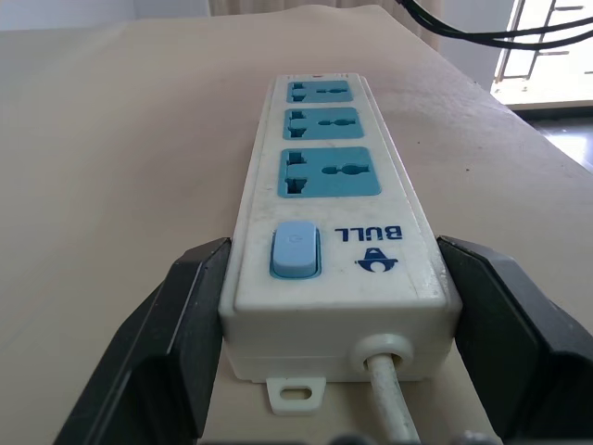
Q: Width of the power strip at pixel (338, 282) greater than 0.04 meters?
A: Yes
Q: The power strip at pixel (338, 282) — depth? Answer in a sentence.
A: The distance from the camera to the power strip at pixel (338, 282) is 8.7 centimeters.
